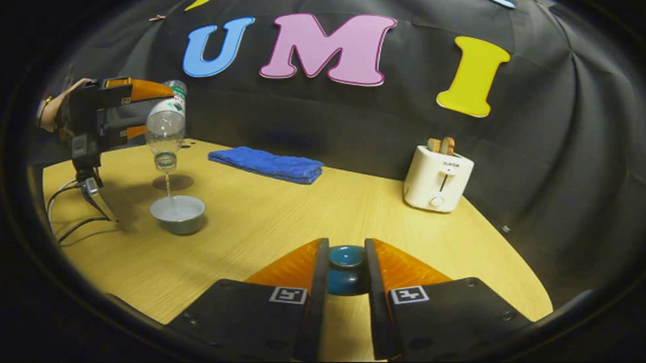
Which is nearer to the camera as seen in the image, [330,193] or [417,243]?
[417,243]

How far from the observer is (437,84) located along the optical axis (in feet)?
1.551

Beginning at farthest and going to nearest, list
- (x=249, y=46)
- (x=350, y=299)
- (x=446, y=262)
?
(x=249, y=46)
(x=446, y=262)
(x=350, y=299)

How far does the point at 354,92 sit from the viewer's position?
559 millimetres

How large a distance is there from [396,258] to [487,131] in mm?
614

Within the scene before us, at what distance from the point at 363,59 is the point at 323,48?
5.18 inches

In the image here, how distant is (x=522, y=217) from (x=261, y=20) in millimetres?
1237

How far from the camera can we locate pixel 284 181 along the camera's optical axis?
0.548m

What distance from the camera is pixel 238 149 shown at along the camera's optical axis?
698 millimetres

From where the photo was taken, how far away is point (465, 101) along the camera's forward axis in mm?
465

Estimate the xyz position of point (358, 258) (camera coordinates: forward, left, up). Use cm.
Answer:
(13.1, -2.2, -5.9)

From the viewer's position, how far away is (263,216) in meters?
0.359

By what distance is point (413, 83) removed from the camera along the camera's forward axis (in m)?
0.496

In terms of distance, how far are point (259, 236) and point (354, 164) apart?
452mm

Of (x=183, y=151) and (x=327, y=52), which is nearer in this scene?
(x=327, y=52)

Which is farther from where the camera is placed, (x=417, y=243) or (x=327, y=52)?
(x=327, y=52)

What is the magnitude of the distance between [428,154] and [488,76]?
0.367 metres

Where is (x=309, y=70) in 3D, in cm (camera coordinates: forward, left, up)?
(56.0, 5.1, 37.5)

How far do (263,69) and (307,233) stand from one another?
595 millimetres

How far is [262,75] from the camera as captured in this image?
602mm

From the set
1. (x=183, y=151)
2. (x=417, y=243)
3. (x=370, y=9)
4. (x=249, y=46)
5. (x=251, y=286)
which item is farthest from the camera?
(x=183, y=151)

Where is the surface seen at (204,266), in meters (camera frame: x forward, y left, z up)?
(0.208, 0.144, -0.117)

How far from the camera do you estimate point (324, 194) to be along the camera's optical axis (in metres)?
0.499
